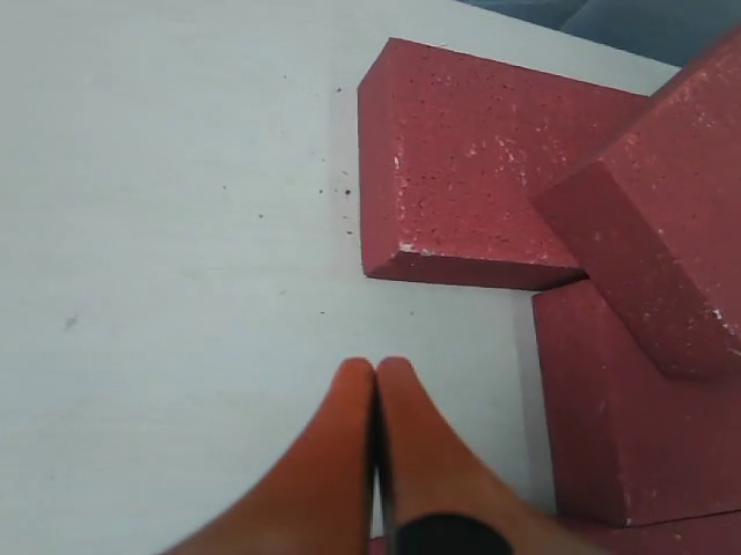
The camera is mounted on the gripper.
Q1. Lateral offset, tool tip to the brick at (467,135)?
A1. Right: 4.8 centimetres.

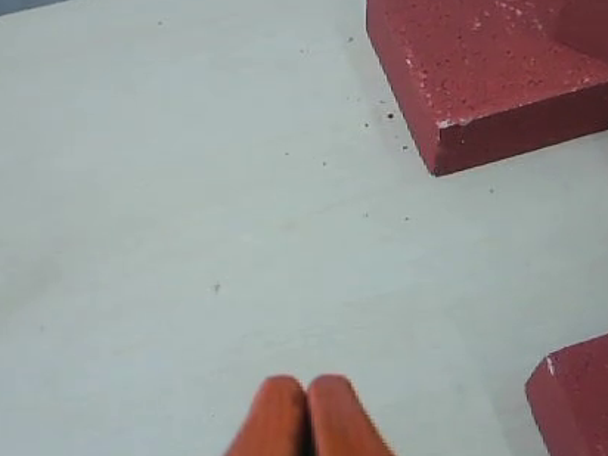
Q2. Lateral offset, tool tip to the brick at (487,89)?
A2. Right: 9.6 centimetres.

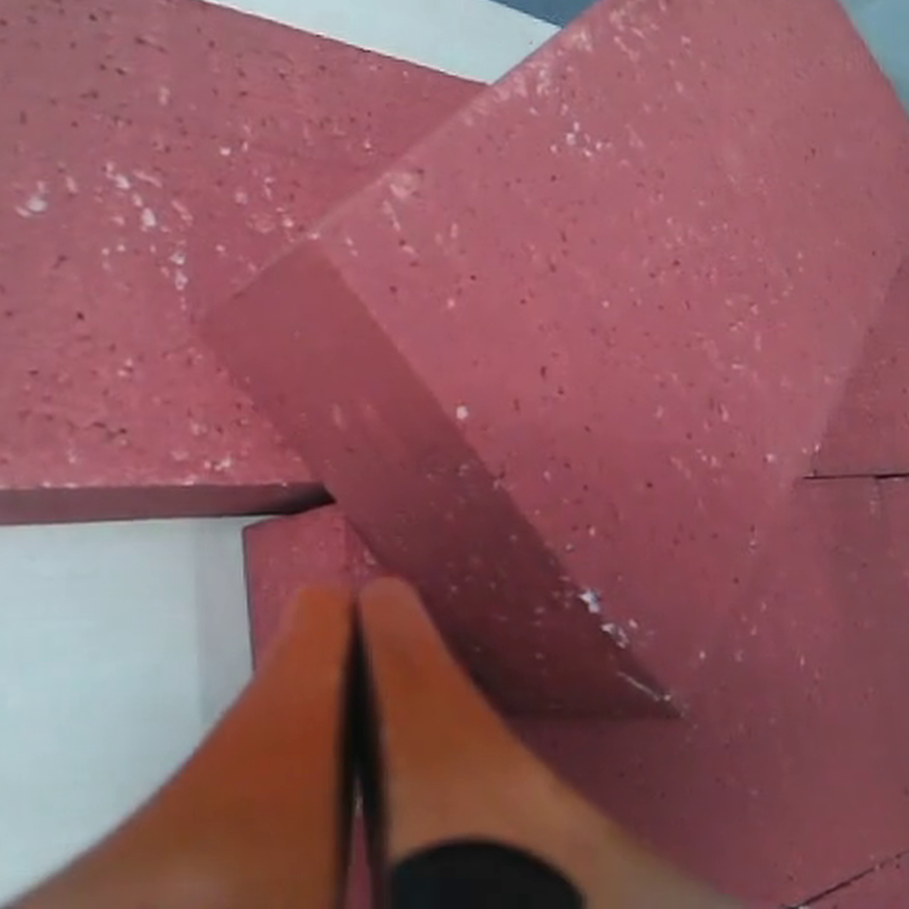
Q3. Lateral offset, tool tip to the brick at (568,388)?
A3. Right: 4.3 centimetres.

